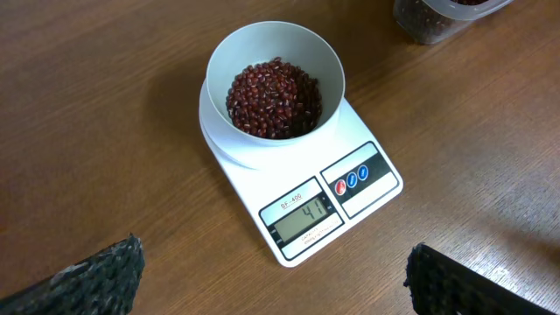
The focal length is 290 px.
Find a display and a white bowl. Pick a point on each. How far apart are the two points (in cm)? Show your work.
Display: at (308, 214), depth ≈ 27.7 cm
White bowl: at (263, 40), depth ≈ 27.5 cm
Offset in the image plane ≈ 17.5 cm
Depth offset = 27.7 - 27.5 = 0.2 cm
Total distance = √(offset in the image plane² + depth offset²) = √(17.5² + 0.2²) = 17.5 cm
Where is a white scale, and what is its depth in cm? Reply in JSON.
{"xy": [319, 183], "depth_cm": 28.5}
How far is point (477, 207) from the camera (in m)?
0.309
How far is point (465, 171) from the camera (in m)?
0.322
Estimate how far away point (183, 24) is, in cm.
36.2
